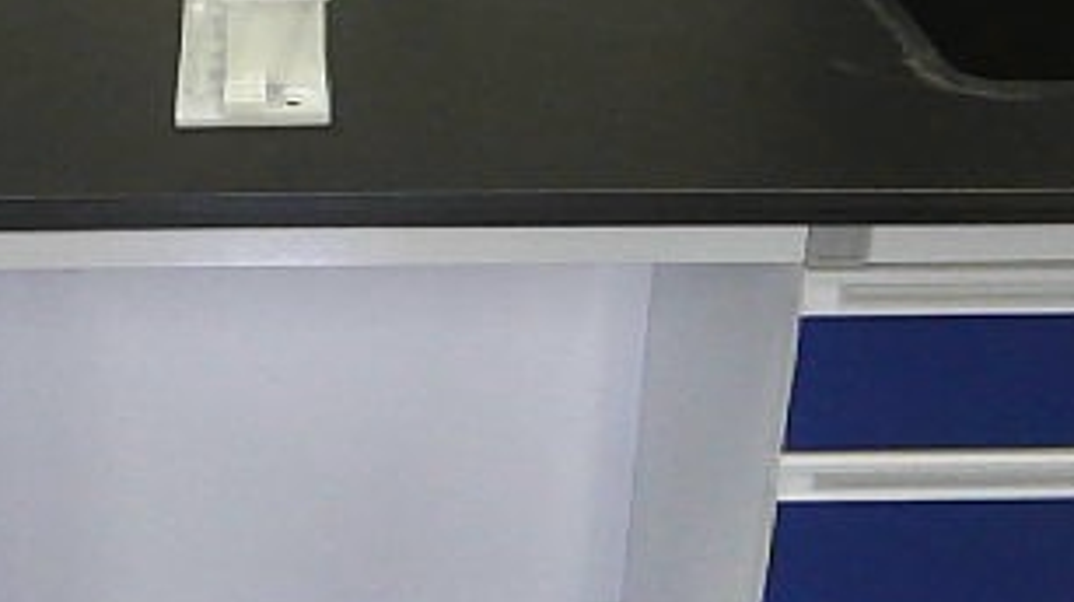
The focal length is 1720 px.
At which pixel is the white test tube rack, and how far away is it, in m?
(257, 15), 1.092 m
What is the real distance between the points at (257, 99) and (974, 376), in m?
0.500
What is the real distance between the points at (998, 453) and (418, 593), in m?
0.653
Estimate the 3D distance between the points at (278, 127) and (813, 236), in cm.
33.9
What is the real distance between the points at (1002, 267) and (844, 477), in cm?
18.3
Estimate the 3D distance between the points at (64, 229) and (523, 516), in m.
0.734
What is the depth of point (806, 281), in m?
1.090
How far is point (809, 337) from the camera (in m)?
1.106
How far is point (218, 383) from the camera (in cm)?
153.5
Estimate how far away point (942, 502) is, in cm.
116.3
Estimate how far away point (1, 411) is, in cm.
154.7
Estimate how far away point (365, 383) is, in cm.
153.2
